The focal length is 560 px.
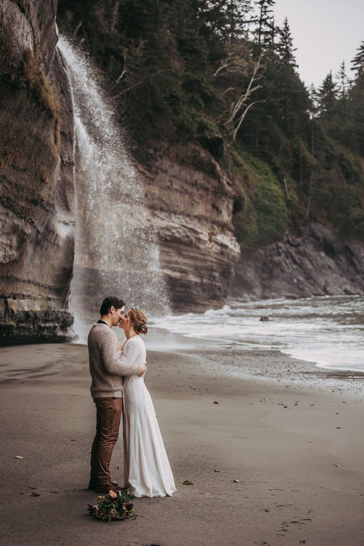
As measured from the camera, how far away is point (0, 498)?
3.98m

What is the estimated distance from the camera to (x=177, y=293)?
32094mm

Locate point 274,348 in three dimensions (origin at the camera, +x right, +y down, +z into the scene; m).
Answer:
(2.65, 2.16, 15.88)

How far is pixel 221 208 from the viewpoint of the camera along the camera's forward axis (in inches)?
1452

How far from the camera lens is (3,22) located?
9711mm

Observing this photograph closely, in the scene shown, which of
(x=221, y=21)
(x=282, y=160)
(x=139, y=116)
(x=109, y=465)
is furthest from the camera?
(x=282, y=160)

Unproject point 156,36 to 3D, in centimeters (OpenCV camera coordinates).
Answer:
(-149, -1372, 3219)

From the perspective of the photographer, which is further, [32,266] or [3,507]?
[32,266]

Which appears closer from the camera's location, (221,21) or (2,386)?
(2,386)

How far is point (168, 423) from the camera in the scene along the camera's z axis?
6664 mm

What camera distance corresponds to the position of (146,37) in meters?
32.0

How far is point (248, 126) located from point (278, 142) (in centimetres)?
651

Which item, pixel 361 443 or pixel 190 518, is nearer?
pixel 190 518

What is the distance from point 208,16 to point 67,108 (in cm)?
3528

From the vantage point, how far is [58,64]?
51.9ft

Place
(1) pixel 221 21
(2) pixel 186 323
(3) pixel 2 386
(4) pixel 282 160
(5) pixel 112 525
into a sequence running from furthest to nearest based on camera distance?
(4) pixel 282 160, (1) pixel 221 21, (2) pixel 186 323, (3) pixel 2 386, (5) pixel 112 525

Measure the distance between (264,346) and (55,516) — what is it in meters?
13.0

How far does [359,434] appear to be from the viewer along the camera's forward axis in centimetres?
655

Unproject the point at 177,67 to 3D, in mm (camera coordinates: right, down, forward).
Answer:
(-276, -13340, 36031)

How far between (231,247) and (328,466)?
32.2 meters

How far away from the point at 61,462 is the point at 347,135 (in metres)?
80.4

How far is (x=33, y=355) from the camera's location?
11.9 m

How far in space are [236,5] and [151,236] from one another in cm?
3353
